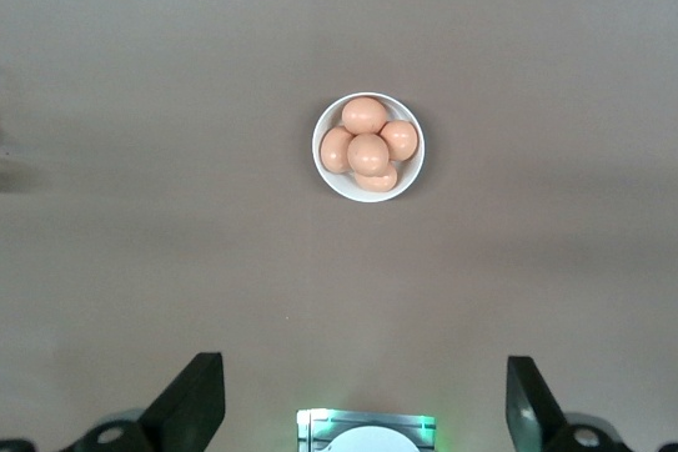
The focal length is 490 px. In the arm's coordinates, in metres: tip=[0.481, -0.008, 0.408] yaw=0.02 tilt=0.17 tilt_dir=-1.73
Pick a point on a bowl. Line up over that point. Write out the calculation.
Bowl: pixel (343, 182)
Where the gripper would land: (397, 150)
Error right in the picture ≈ -0.060 m
Error up in the picture ≈ -0.038 m
Picture right, in the arm's axes = (cos(yaw), sin(yaw)) = (cos(0.02), sin(0.02)) = (1.000, 0.020)
Picture up, in the arm's axes = (-sin(yaw), cos(yaw)) = (-0.020, 1.000)
Move = error right · picture right + error up · picture up = -0.060 · (1.000, 0.020) + (-0.038) · (-0.020, 1.000) = (-0.059, -0.039) m
Goal = tip + move = (0.481, -0.008) + (-0.059, -0.039) = (0.422, -0.047) m
Length of the move = √((-0.059)² + (-0.039)²) = 0.071 m
Lined up before the move (within 0.02 m)? 0.071 ≥ 0.02, so no
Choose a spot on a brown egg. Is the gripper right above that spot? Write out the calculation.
Brown egg: pixel (363, 113)
Where the gripper would land: (397, 150)
Error right in the picture ≈ -0.034 m
Error up in the picture ≈ 0.041 m
Picture right, in the arm's axes = (cos(yaw), sin(yaw)) = (cos(0.02), sin(0.02)) = (1.000, 0.020)
Picture up, in the arm's axes = (-sin(yaw), cos(yaw)) = (-0.020, 1.000)
Move = error right · picture right + error up · picture up = -0.034 · (1.000, 0.020) + 0.041 · (-0.020, 1.000) = (-0.035, 0.040) m
Goal = tip + move = (0.481, -0.008) + (-0.035, 0.040) = (0.446, 0.032) m
Length of the move = √((-0.035)² + 0.040²) = 0.053 m
Lined up (within 0.02 m)? 0.053 ≥ 0.02, so no
